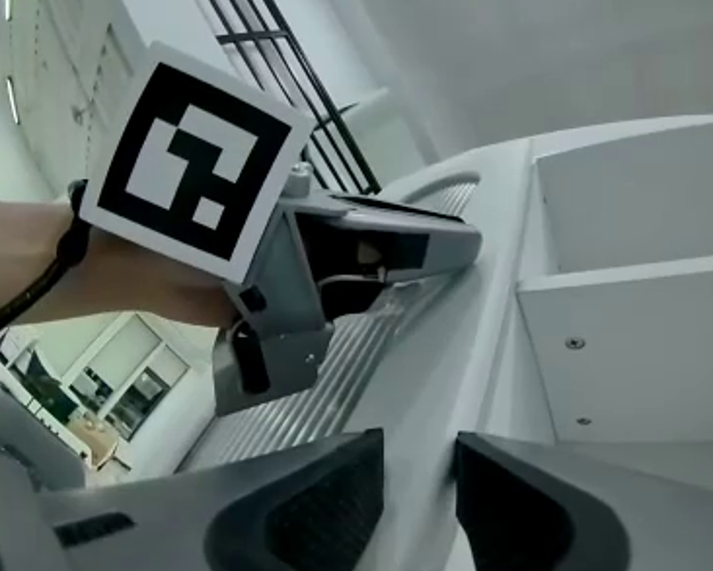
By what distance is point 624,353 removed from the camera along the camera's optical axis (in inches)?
6.19

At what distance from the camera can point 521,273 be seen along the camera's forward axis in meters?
0.198

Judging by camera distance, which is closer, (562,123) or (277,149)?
(277,149)

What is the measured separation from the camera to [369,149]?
14.017 ft

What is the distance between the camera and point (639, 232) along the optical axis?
335 millimetres

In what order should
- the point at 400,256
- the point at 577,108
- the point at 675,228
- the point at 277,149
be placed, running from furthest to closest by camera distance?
the point at 577,108
the point at 675,228
the point at 400,256
the point at 277,149

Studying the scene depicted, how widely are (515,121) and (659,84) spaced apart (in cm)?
222.0

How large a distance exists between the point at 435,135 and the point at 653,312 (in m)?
3.996

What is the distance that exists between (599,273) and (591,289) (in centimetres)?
1.2

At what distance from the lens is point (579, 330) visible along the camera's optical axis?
0.551 feet

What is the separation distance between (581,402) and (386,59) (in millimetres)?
4146

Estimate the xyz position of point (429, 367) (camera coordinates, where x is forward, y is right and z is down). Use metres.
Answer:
(0.138, 0.035, 0.040)

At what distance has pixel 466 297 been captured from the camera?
157 mm

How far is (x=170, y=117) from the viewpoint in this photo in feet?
0.300

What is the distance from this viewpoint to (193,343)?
536.6 cm

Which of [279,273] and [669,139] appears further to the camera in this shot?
[669,139]

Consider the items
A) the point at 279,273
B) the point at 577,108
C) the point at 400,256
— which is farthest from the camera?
the point at 577,108

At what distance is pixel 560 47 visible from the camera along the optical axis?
9.013ft

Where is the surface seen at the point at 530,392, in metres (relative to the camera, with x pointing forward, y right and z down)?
(0.187, 0.128, 0.082)

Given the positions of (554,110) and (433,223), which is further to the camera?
(554,110)

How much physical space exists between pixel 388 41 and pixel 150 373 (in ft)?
24.106

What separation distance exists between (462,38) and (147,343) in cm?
786.5

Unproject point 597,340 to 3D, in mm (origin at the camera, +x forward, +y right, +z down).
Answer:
(164, 170, 40)
